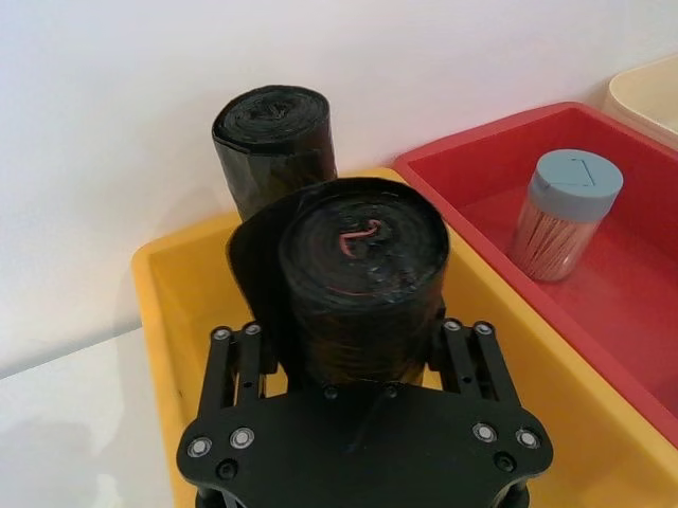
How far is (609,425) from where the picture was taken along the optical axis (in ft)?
0.547

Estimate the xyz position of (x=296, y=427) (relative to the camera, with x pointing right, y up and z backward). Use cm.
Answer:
(-1.1, -4.5, -10.4)

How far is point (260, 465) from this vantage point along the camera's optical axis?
0.312ft

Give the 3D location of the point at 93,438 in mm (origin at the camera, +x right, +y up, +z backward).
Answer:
(-137, -106, -229)

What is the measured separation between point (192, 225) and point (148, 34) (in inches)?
4.37

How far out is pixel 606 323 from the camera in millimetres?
268

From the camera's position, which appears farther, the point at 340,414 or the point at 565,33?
the point at 565,33

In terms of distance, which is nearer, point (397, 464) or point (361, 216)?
point (397, 464)

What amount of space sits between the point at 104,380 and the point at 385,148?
0.780ft

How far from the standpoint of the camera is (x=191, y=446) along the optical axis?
10.0cm

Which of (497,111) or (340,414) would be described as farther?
(497,111)

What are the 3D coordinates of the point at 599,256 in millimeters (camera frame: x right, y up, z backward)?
(191, -7, -306)

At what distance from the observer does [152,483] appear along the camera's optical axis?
0.216 meters

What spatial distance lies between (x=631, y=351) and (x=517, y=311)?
0.116 meters

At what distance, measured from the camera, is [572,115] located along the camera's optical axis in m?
0.334

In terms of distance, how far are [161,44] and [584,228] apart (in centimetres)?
25.5

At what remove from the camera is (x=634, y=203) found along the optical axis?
30.6 centimetres

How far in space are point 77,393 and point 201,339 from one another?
0.076 metres

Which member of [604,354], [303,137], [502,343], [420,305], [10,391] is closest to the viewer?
[420,305]

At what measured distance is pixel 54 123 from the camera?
0.630 ft

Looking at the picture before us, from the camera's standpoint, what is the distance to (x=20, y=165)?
19.7 centimetres

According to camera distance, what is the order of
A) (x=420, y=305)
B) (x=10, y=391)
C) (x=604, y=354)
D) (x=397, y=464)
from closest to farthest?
(x=397, y=464)
(x=420, y=305)
(x=604, y=354)
(x=10, y=391)

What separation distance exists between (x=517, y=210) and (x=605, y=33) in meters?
0.154
